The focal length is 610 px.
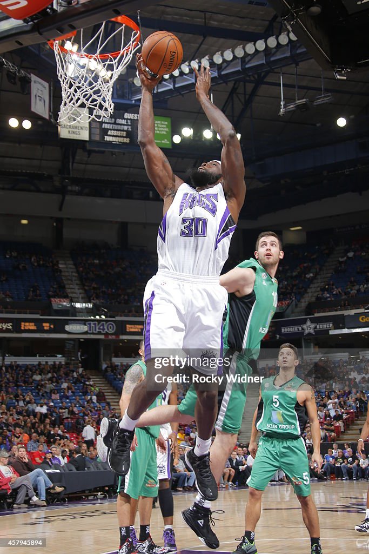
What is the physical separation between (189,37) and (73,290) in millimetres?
12667

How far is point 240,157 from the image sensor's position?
4.07 metres

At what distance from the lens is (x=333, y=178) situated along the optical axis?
28938 mm

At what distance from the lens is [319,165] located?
27.4 metres

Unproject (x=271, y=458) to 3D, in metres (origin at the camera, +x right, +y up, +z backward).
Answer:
(0.88, -1.83, -6.16)

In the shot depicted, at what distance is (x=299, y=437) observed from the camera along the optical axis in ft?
20.7

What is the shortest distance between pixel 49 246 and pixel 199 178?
2853cm

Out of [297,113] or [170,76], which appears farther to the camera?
[297,113]

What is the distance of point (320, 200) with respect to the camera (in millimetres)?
31266

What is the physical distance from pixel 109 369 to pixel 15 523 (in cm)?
1683

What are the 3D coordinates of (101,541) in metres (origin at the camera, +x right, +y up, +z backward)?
(-1.00, -3.18, -7.36)

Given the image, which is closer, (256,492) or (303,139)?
(256,492)

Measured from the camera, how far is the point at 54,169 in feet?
98.4

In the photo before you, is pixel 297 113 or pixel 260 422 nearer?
pixel 260 422

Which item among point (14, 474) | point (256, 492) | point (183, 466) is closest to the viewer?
point (256, 492)

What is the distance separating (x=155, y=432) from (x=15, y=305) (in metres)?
20.0

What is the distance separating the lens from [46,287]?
2803 cm

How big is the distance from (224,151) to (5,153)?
26363 millimetres

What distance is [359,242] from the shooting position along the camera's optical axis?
31.2m

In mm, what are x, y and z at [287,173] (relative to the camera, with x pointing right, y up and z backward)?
(4734, 4747, -28016)

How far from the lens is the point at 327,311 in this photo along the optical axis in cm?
2623

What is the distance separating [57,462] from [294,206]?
21730mm

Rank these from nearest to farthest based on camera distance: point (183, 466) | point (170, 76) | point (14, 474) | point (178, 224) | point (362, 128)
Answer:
point (178, 224), point (14, 474), point (183, 466), point (170, 76), point (362, 128)
